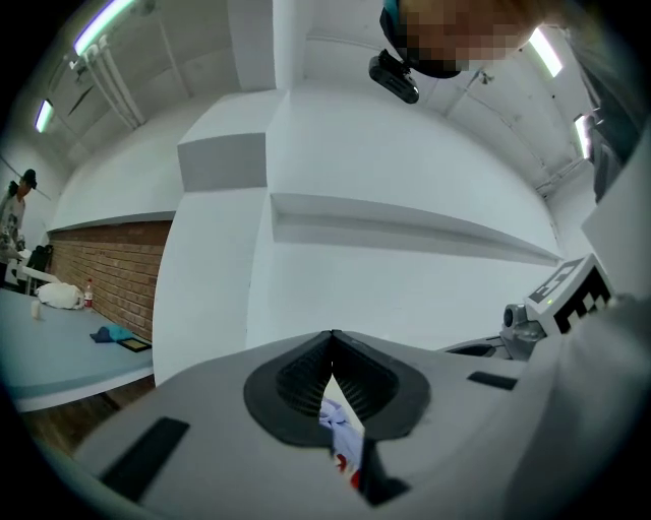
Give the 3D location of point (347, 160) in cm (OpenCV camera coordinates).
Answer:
(9.3, -45.4, 64.4)

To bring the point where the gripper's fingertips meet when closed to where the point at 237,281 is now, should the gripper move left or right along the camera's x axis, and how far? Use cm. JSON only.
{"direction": "left", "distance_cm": 28.2}

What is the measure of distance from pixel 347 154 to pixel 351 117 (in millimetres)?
431

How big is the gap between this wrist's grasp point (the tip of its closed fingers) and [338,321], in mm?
534

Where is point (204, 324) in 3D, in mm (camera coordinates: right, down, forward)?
(-378, 206, 380)

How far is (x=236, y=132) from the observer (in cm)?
40.9

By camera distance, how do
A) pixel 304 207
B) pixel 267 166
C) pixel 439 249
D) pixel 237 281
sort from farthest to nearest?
pixel 439 249 → pixel 304 207 → pixel 267 166 → pixel 237 281

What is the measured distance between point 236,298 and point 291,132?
83.1 centimetres

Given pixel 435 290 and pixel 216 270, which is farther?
pixel 435 290

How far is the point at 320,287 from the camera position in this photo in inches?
24.76

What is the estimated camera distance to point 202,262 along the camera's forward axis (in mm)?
429

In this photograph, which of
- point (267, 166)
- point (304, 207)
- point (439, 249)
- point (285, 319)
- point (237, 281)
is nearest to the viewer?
point (237, 281)

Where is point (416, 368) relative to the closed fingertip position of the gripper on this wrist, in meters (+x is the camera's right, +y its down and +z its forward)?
(0.031, -0.004, -0.056)

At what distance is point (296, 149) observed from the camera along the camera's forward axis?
2.077 ft

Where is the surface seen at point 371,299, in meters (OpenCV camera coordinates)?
(0.192, 0.178, 0.638)

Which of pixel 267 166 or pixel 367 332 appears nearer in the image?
pixel 267 166

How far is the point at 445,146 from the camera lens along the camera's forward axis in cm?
85.7

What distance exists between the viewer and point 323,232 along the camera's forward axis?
0.692 meters

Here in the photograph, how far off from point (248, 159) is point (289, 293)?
21.08 inches

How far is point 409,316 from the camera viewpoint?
63.6 centimetres

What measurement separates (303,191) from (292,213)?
156 mm

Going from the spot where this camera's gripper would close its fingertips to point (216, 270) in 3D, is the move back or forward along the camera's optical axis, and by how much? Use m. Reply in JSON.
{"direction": "forward", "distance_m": 0.319}

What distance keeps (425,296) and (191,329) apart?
0.961 m

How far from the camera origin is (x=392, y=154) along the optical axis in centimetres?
70.5

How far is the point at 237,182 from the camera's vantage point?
0.505 metres

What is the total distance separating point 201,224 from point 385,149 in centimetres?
93.7

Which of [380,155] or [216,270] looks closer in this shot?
[216,270]
